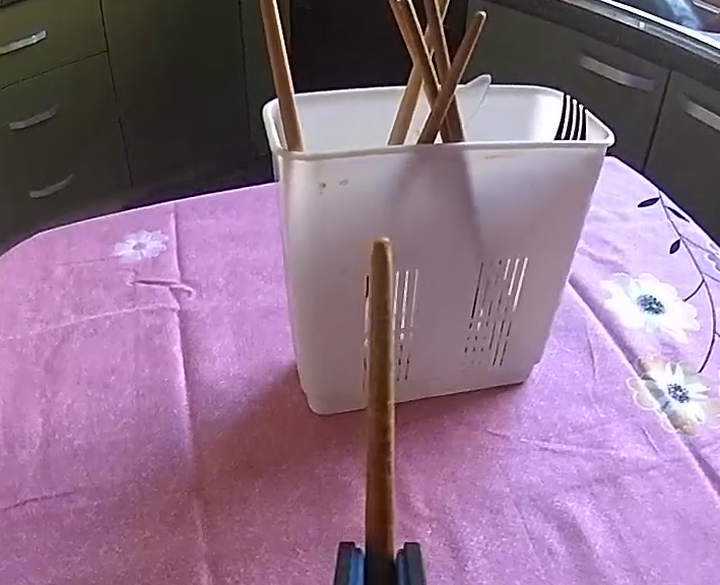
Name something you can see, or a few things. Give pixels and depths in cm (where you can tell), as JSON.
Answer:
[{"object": "dark wooden chopstick", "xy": [379, 396]}, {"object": "white slotted utensil holder", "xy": [443, 254], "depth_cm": 27.0}, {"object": "table", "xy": [179, 457], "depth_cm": 30.7}]

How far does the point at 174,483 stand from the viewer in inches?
11.60

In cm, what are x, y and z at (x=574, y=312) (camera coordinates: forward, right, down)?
(40.0, 14.2, 1.0)

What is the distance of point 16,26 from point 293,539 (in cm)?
155.2

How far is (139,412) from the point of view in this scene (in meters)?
0.33

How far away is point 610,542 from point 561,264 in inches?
5.43

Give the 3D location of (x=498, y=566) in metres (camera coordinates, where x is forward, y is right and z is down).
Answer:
(0.261, 0.064, 0.124)

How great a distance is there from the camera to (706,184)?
76.8 cm

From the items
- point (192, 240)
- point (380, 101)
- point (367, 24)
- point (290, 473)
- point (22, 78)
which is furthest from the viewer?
point (22, 78)

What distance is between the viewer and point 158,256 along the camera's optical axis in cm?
44.5

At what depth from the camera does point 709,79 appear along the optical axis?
0.70m

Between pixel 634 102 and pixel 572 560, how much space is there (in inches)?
29.55

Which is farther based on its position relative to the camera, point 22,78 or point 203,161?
point 203,161

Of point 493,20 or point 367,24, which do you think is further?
point 367,24

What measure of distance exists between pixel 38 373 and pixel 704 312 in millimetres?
458

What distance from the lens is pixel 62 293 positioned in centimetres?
41.7

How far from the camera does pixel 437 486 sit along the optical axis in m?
0.30

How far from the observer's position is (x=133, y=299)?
0.41 metres
